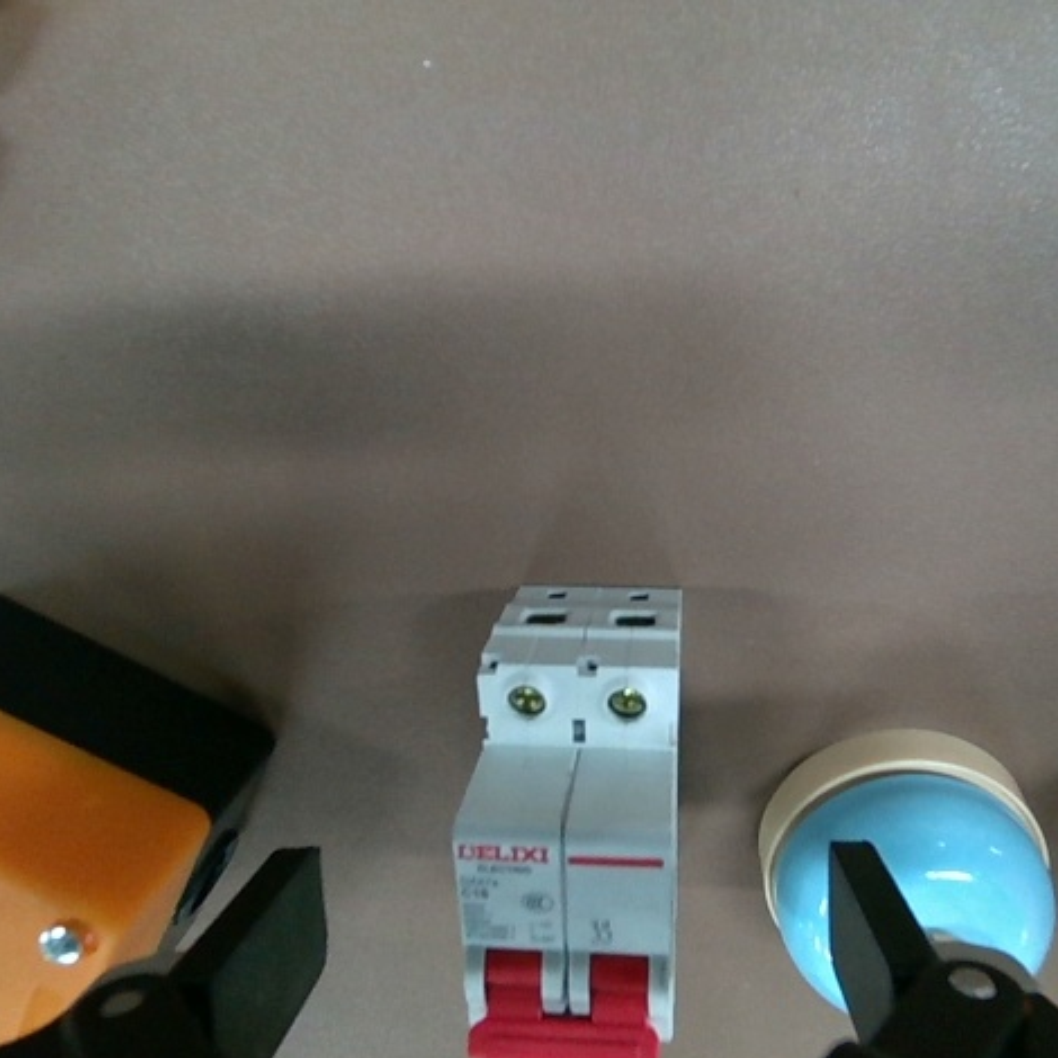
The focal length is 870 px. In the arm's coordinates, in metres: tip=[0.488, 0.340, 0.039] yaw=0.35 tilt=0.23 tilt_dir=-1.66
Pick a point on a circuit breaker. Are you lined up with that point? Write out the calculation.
Circuit breaker: pixel (566, 834)
Spot straight below the gripper: (576, 860)
Offset right in the picture ≈ 0.002 m
Offset up in the picture ≈ 0.023 m
Picture right, in the arm's axes = (cos(yaw), sin(yaw)) = (cos(0.35), sin(0.35)) = (0.939, 0.343)
Picture up, in the arm's axes = (-sin(yaw), cos(yaw)) = (-0.343, 0.939)
Move = offset right × picture right + offset up × picture up = 0.002 × (0.939, 0.343) + 0.023 × (-0.343, 0.939) = (-0.006, 0.022) m
Target = tip + move = (0.488, 0.340) + (-0.006, 0.022) = (0.482, 0.362) m
Distance to move = √((-0.006)² + 0.022²) = 0.023 m
Lined up (within 0.02 m)? 0.023 ≥ 0.02, so no
